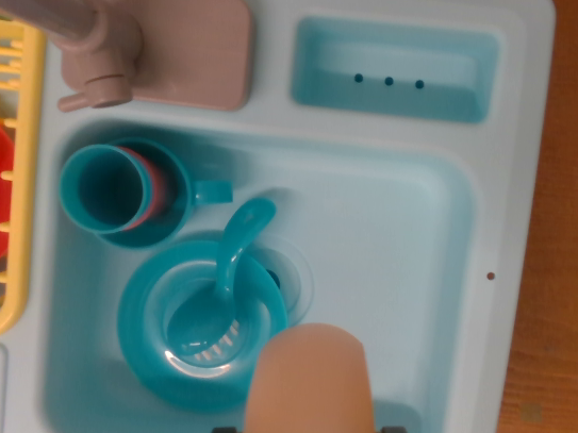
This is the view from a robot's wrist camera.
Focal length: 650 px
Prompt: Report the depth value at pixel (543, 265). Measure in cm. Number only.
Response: 39.6

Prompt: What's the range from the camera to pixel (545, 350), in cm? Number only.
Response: 40.1

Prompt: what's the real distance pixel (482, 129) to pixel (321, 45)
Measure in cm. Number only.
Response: 9.5

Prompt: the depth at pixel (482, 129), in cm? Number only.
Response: 29.8

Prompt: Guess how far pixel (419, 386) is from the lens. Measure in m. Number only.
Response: 0.365

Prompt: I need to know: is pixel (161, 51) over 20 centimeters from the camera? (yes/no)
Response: yes

